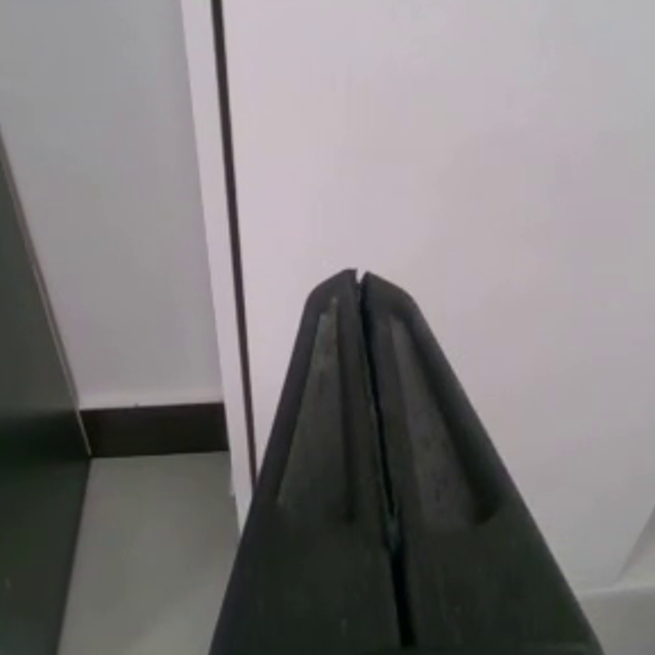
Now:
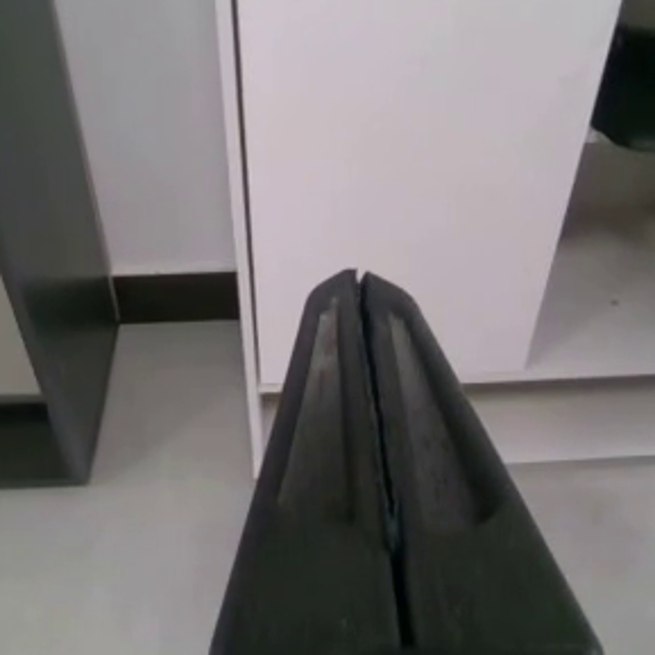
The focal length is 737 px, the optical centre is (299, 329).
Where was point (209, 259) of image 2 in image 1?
[199, 386]
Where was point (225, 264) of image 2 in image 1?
[215, 393]
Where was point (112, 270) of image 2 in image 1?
[79, 403]
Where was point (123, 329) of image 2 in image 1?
[96, 465]
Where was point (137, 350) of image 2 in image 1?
[113, 489]
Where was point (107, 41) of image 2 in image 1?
[62, 144]
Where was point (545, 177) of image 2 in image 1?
out of view
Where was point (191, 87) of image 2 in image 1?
[173, 196]
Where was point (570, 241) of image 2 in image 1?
hidden
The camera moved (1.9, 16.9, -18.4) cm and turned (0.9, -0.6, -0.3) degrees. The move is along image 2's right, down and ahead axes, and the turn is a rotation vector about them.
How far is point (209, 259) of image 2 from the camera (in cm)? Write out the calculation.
In image 1: (199, 386)
Lens distortion: small
Corrected for the turn = (199, 386) rotated by (-0.9, 0.6, 0.3) degrees = (206, 397)
Disparity in y = 397 − 259 = 138 px
Pixels from centre = 397 − 329 = 68 px
Depth = (focal length × move down − pixels from centre × move ahead) / disparity = (737 × 16.9 − 68 × (-18.4)) / 138 = (12455.3 − (-1251.2)) / 138 = 13706.5 / 138 = 99.3 cm
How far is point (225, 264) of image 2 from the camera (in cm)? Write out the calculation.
In image 1: (215, 393)
Lens distortion: small
Corrected for the turn = (215, 393) rotated by (-0.9, 0.6, 0.3) degrees = (222, 404)
Disparity in y = 404 − 264 = 140 px
Pixels from centre = 404 − 329 = 75 px
Depth = (focal length × move down − pixels from centre × move ahead) / disparity = (737 × 16.9 − 75 × (-18.4)) / 140 = (12455.3 − (-1380)) / 140 = 13835.3 / 140 = 98.8 cm
